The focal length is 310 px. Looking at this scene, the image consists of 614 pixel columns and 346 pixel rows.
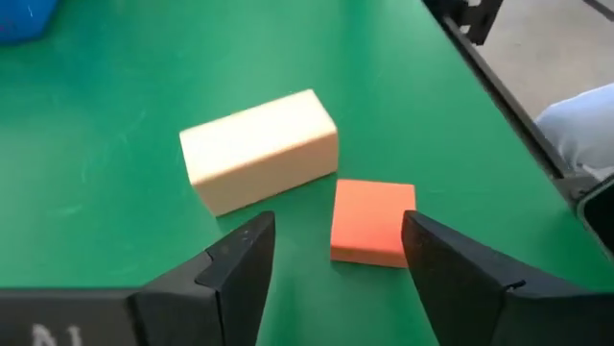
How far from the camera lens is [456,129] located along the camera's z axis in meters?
0.16

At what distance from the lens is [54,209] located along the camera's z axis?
147 mm

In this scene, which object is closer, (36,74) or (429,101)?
(429,101)

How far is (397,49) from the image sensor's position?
201 millimetres

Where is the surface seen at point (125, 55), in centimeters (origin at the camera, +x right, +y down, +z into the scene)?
(-13.1, -8.6, 21.9)

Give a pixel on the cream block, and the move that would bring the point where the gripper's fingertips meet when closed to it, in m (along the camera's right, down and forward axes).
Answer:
[259,149], offset (-0.030, -0.029, 0.012)

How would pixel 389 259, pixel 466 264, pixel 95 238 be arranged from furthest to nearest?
pixel 95 238
pixel 389 259
pixel 466 264

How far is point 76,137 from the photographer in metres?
0.17

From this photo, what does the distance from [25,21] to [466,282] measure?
1.040ft

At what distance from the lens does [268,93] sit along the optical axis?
0.606ft

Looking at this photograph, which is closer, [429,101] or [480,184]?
[480,184]

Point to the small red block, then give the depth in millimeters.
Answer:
(373, 223), 113 millimeters

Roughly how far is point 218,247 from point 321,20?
202 millimetres

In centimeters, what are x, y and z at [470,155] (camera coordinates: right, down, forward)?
(7.8, -1.0, 14.9)

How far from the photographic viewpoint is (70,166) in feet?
0.53

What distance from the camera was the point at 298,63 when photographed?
20.0 centimetres

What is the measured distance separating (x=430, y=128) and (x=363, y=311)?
0.323 ft

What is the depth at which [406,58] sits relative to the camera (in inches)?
7.68

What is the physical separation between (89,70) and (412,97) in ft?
0.70
